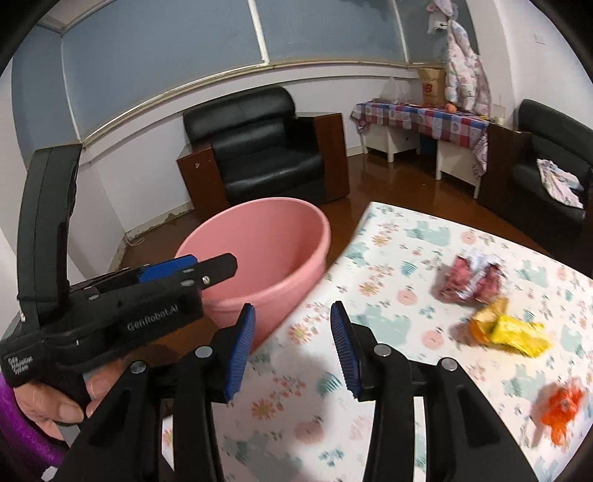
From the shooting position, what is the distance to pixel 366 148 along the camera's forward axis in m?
2.029

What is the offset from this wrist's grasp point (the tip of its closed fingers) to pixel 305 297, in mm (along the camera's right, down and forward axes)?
(11, 16, 124)

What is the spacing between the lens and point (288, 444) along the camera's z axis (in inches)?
5.23

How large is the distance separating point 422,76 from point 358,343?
2.055m

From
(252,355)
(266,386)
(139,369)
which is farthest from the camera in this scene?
(252,355)

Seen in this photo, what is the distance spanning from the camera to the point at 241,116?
133.2cm

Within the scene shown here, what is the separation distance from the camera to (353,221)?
119.8cm

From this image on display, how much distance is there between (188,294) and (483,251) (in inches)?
13.20

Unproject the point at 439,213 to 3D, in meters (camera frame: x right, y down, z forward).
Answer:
(0.828, -0.217, 1.110)

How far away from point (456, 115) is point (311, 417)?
64.33 inches

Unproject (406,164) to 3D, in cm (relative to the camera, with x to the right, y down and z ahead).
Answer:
(96.2, -74.4, 169.9)

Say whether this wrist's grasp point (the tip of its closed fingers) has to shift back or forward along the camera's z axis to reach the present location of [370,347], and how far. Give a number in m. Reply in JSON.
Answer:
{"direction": "back", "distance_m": 0.048}

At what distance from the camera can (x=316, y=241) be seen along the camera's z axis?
1.022 ft

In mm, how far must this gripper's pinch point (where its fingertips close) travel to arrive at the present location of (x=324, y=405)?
98

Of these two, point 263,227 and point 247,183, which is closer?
point 263,227

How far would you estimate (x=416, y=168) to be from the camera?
1.614 m

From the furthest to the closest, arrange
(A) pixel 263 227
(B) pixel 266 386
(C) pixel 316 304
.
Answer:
(A) pixel 263 227 > (C) pixel 316 304 > (B) pixel 266 386

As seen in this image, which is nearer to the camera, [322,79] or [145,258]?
[145,258]

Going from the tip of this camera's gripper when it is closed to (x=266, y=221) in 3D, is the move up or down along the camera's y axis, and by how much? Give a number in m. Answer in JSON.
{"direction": "up", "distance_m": 0.089}

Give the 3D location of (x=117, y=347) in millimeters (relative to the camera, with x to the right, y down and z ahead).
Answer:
(-73, 40, 66)

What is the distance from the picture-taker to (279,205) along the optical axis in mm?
372

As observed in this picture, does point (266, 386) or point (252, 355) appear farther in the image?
point (252, 355)

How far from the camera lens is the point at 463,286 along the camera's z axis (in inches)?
7.03

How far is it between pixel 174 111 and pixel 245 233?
59.02 inches

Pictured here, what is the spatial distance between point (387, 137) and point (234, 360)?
206.8 cm

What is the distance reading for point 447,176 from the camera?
56.22 inches

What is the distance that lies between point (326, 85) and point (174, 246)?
1762mm
